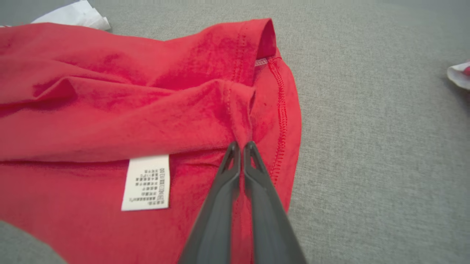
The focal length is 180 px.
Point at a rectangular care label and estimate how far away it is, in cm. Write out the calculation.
Pixel: (147, 182)
Endpoints: (143, 157), (146, 209)
Apparent size = √((146 - 143)² + (209 - 157)²) = 52 px
Real size ≈ 3.0 cm
Distance from the camera = focal length · real size / apparent size = 180 · 3.0 / 52 = 10.4 cm
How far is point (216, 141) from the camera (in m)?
0.107
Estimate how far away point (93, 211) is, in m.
0.102
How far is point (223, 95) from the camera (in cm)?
10.1
